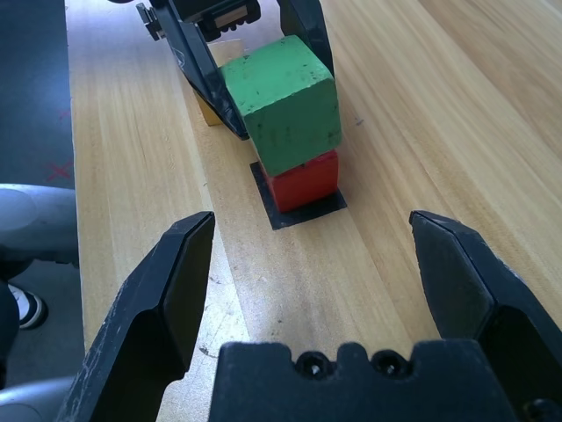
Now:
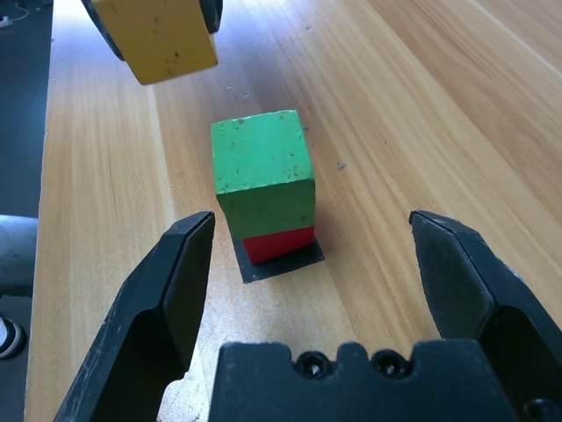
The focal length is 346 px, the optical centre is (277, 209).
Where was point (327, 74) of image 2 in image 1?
[342, 33]
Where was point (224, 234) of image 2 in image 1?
[251, 186]
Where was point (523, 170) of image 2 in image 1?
[534, 120]
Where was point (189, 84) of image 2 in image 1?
hidden
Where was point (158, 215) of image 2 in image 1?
[187, 172]
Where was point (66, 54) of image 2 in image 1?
[81, 20]
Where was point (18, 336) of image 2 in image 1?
[39, 306]
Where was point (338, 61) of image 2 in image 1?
[352, 19]
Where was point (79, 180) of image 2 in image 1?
[109, 142]
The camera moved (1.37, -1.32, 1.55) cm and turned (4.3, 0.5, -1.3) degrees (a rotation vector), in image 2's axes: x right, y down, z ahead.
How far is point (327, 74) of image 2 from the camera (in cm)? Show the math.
In image 1: (342, 33)
Lens distortion: small
Corrected for the turn = (342, 33) rotated by (-4.3, -0.5, 1.3) degrees = (340, 66)
Disparity in x = 340 - 327 = 13 px
Pixels from centre = 340 - 277 = 63 px
Depth = (focal length * move right - pixels from centre * move ahead) / disparity = (346 * 1.37 - 63 * 1.55) / 13 = (474.02 - 97.65) / 13 = 376.37 / 13 = 29.0 cm
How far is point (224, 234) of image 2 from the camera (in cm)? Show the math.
In image 1: (251, 186)
Lens distortion: small
Corrected for the turn = (251, 186) rotated by (-4.3, -0.5, 1.3) degrees = (248, 211)
Disparity in x = 248 - 224 = 24 px
Pixels from centre = 248 - 277 = -29 px
Depth = (focal length * move right - pixels from centre * move ahead) / disparity = (346 * 1.37 - (-29) * 1.55) / 24 = (474.02 - (-44.95)) / 24 = 518.97 / 24 = 21.6 cm
